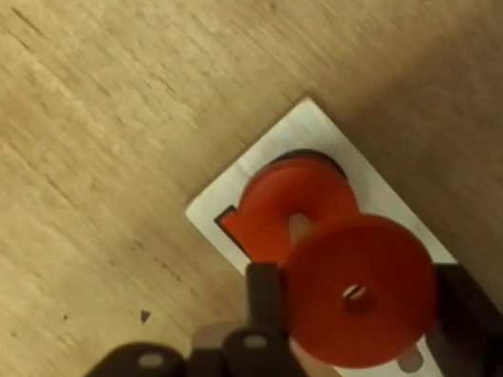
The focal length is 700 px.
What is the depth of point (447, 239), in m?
0.232
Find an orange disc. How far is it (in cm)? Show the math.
Location: (357, 267)
Edge pixels: (348, 216), (373, 366)
Apparent size = √((373 − 348)² + (366 − 216)²) = 152 px
Physical size ≈ 3.5 cm
Depth = focal length × physical size / apparent size = 700 × 3.5 / 152 = 16.1 cm
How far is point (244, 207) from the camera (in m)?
0.216
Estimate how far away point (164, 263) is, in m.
0.239
